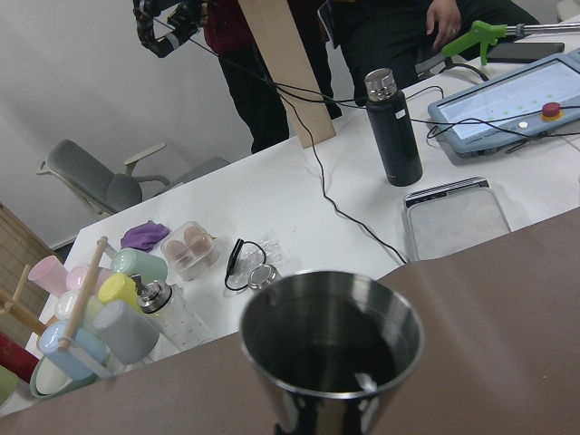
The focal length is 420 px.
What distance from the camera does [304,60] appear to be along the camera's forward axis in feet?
3.165

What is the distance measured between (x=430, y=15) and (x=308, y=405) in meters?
1.280

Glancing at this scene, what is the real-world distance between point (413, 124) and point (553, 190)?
37.3cm

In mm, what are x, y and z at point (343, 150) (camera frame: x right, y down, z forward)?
(128, -168, 1024)

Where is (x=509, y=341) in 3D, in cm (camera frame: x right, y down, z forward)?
(22.5, 12.4, 43.1)

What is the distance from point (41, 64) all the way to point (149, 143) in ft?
2.077

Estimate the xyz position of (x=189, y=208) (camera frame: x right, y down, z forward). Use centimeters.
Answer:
(-26.5, -2.9, 111.1)

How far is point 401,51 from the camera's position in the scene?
47.42 inches

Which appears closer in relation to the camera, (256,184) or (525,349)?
(525,349)

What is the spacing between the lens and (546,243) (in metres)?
0.497

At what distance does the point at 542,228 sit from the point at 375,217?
0.326 m

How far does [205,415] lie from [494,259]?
0.397 m

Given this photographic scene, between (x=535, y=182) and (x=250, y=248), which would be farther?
(x=250, y=248)

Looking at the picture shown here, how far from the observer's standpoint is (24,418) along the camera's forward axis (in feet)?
2.049

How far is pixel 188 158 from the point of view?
249.7 cm

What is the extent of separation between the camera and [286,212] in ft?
3.058

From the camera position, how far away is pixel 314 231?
0.846 meters

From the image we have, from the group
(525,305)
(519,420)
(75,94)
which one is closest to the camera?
(519,420)

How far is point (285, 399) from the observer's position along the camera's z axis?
0.190 m

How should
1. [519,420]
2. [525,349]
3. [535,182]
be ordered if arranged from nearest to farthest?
[519,420], [525,349], [535,182]

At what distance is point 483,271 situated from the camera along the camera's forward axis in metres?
0.503

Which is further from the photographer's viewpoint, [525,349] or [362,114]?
[362,114]

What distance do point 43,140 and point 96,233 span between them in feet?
4.634
